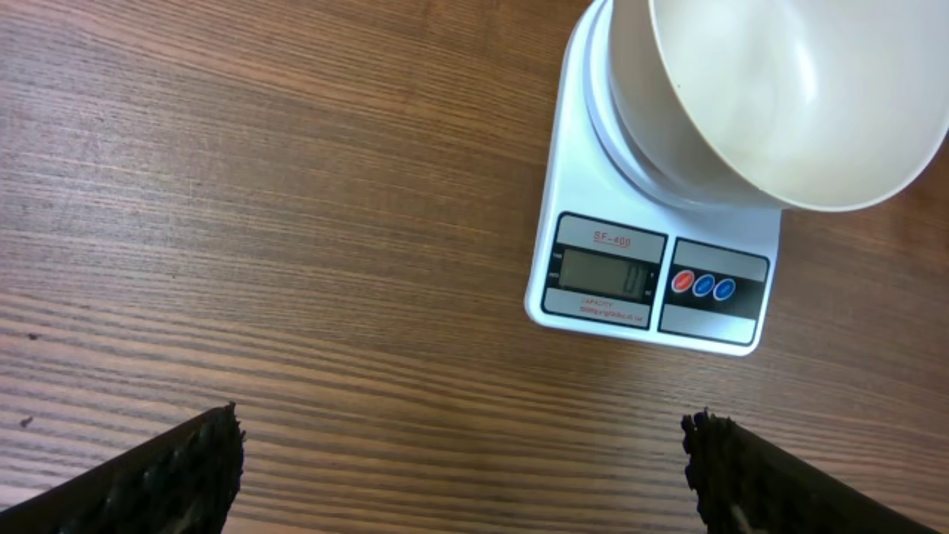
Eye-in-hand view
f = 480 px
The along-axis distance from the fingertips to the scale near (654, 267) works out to 17 cm.
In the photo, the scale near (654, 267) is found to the right of the gripper.
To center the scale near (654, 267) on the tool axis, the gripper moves 10 cm right and 5 cm down.
